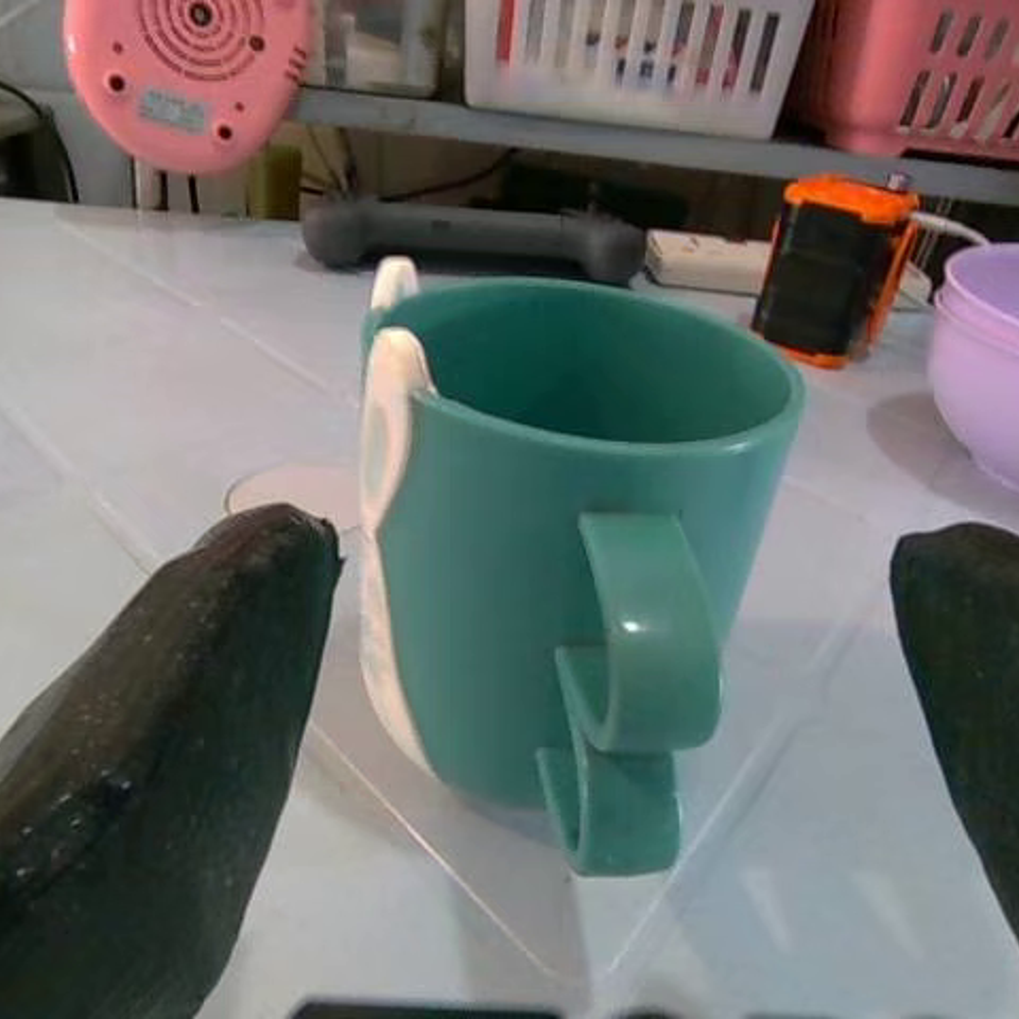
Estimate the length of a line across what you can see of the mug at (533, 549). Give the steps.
Real span ≈ 11.3 cm
Opposite edges: (467, 792), (604, 288)
Apparent span = √((604 - 467)² + (792 - 288)²) = 522 px
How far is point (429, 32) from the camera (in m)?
0.574
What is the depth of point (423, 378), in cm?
13.8
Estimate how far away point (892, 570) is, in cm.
10.4
